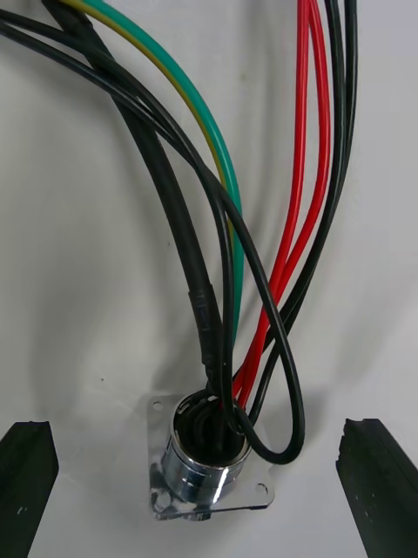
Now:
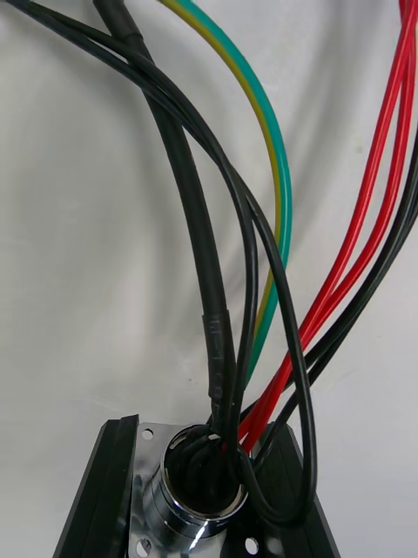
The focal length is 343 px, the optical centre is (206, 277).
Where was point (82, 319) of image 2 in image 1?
out of view
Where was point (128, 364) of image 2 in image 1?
[16, 357]
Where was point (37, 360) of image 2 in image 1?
out of view
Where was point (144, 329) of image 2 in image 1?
[31, 310]
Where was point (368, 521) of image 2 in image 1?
[329, 532]
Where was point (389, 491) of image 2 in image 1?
hidden
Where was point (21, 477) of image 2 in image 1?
out of view
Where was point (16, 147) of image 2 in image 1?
out of view
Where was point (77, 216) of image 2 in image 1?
out of view
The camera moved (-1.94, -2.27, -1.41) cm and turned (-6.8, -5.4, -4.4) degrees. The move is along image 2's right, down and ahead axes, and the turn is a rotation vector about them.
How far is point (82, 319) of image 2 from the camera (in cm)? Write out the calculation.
Match in image 1: out of view, so can't triangulate
Depth: about 11.2 cm
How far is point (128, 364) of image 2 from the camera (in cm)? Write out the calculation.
Match in image 1: (16, 357)
Lens distortion: small
With the camera's turn undone = (16, 357) rotated by (6.8, 5.4, 4.4) degrees = (55, 300)
Shift in x = 55 - 128 = -73 px
Pixels from centre = 55 - 206 = -151 px
Depth = (focal length * move right - pixels from centre * move ahead) / shift = (343 * (-1.94) - (-151) * (-1.41)) / (-73) = (-665.42 - 212.91) / (-73) = -878.33 / (-73) = 12.0 cm
